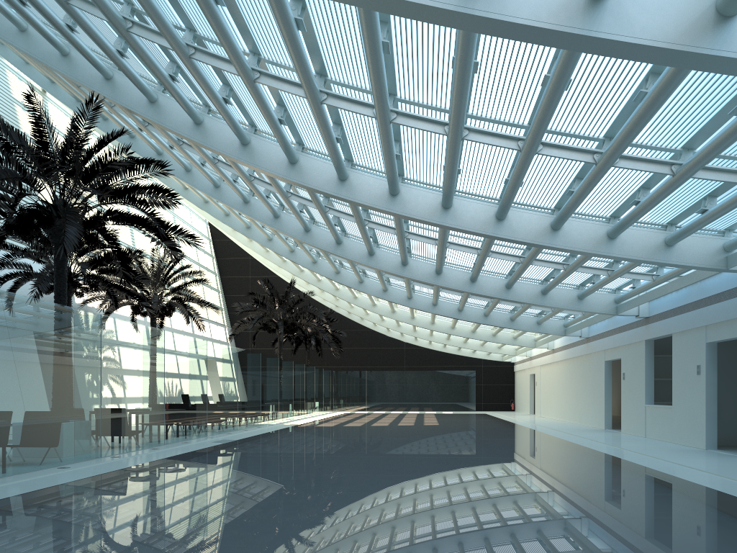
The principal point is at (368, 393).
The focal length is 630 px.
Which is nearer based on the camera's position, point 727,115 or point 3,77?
point 727,115

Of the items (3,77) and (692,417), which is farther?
(3,77)

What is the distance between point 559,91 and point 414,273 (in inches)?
428

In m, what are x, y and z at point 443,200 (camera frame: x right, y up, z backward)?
(1.28, 3.27, -10.64)

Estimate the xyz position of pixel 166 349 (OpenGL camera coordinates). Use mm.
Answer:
(-4667, 1011, -14507)

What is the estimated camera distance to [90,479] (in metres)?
9.04

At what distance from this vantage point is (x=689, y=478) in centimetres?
908

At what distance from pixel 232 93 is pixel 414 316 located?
757 inches

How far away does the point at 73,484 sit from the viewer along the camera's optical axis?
336 inches

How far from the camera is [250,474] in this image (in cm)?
952

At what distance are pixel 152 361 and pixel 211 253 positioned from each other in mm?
30413

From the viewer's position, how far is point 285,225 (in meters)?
17.4

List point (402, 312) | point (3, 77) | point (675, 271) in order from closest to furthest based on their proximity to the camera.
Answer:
point (675, 271), point (3, 77), point (402, 312)

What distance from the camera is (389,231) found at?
1425 cm

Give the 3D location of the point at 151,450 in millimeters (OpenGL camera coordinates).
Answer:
(-4536, -1192, -13117)

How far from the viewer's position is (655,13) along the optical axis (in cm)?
474

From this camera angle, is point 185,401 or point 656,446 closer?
point 656,446

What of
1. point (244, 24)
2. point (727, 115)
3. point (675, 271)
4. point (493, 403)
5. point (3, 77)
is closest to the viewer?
point (727, 115)

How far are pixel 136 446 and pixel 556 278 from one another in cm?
1019

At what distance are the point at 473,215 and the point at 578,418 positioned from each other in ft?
50.5

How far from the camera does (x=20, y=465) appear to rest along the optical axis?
9259mm

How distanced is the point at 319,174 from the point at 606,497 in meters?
7.37

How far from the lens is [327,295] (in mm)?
35745
